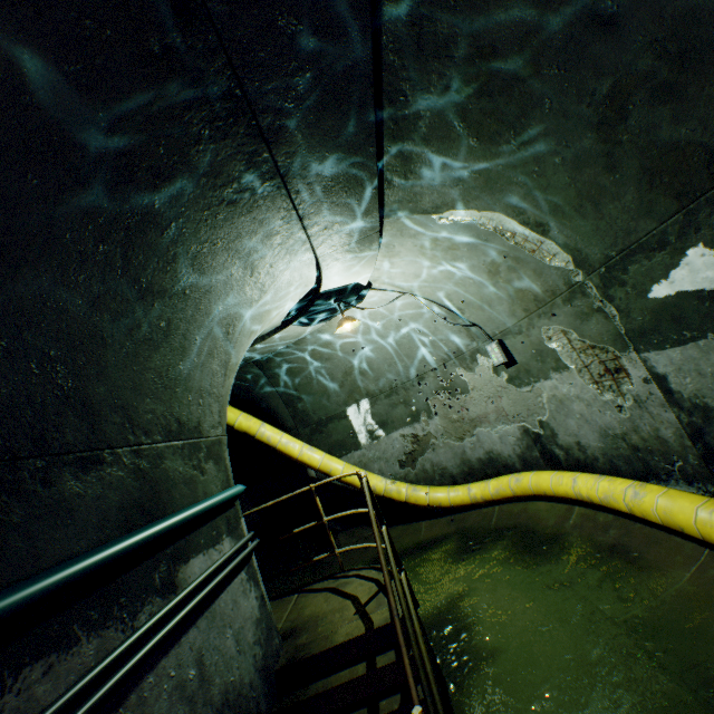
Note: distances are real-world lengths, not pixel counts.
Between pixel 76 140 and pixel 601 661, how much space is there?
5.38m

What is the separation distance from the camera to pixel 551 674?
3264 mm

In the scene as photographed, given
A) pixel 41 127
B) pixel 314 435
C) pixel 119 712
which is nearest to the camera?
pixel 41 127

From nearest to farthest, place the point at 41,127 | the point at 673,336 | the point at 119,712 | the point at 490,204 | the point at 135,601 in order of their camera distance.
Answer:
1. the point at 41,127
2. the point at 119,712
3. the point at 135,601
4. the point at 673,336
5. the point at 490,204

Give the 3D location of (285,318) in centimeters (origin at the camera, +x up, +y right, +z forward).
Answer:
(63, -118, 586)

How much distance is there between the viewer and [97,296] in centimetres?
220

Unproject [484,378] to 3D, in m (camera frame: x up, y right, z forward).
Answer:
(-0.41, 2.39, 6.68)

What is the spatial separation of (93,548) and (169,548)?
677 mm

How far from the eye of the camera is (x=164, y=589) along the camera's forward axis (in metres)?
2.46

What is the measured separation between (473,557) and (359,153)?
604 centimetres

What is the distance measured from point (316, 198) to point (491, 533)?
603cm

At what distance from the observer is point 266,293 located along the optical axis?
424 cm

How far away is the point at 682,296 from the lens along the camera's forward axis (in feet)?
9.72

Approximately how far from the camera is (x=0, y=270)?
1660mm

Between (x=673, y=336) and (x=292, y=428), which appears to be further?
(x=292, y=428)

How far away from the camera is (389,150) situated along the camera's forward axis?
3.14 meters

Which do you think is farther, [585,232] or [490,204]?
[490,204]

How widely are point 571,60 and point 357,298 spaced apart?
4.40 metres

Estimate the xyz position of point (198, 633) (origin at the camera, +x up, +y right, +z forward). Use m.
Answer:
(-2.01, -1.16, 2.60)

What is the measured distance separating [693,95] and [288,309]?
454 centimetres

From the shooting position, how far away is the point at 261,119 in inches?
90.0

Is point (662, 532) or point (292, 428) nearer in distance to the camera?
point (662, 532)

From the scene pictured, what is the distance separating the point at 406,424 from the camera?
805 cm
